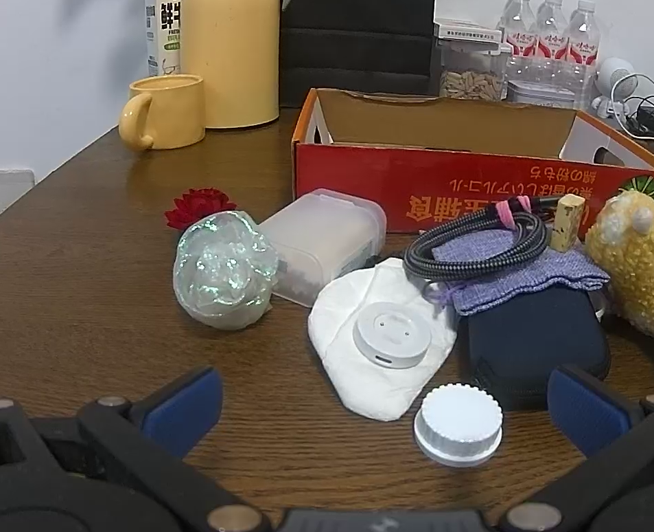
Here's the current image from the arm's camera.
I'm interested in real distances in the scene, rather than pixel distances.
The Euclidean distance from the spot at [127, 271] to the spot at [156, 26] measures 48.8 cm.
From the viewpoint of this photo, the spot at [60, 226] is 41.3 cm away.
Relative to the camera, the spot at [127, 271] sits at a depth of 35.2 cm.
